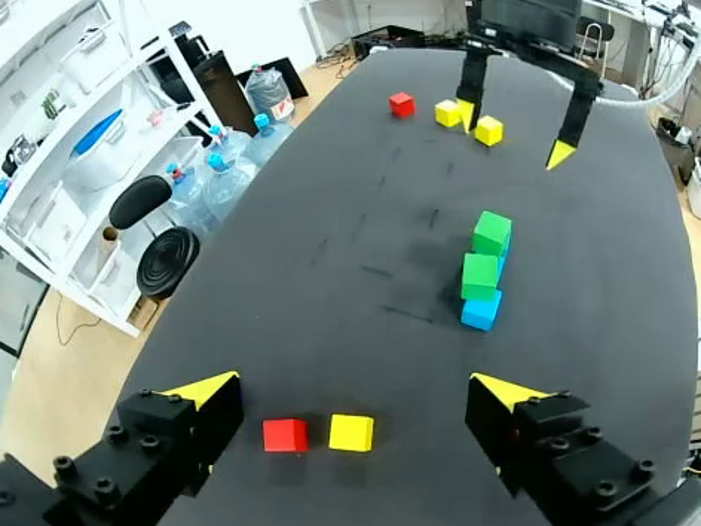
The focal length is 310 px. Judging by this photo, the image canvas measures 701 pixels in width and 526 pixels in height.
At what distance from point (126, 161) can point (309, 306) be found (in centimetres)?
128.7

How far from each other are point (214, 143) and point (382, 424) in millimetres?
1419

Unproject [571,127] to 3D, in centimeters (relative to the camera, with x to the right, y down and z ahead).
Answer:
(19.3, -11.9, 20.4)

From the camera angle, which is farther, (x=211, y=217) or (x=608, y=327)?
(x=211, y=217)

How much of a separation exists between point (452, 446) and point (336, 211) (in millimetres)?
305

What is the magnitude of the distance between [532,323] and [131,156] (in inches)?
59.23

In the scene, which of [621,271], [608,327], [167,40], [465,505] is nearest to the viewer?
[465,505]

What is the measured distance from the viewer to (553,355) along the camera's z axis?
0.242 m

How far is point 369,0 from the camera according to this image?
230.9 cm

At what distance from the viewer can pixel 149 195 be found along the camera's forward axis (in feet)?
3.177

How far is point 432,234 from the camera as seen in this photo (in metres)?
0.348

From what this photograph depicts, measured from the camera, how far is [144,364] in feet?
1.130

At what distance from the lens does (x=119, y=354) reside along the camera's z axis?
1312 mm

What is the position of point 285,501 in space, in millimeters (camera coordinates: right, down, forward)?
(-61, 224, 227)

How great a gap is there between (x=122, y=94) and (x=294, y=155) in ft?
5.307

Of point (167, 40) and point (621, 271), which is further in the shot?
point (167, 40)

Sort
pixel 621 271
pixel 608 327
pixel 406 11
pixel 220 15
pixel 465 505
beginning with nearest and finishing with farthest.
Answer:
pixel 465 505 < pixel 608 327 < pixel 621 271 < pixel 220 15 < pixel 406 11

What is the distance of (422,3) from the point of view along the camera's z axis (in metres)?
2.117

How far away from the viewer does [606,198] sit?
0.311 meters

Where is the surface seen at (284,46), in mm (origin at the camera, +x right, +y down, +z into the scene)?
(-583, -1895, 2225)

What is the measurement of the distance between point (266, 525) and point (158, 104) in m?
2.044

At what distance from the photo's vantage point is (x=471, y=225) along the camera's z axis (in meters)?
0.342

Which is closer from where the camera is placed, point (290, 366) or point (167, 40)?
point (290, 366)
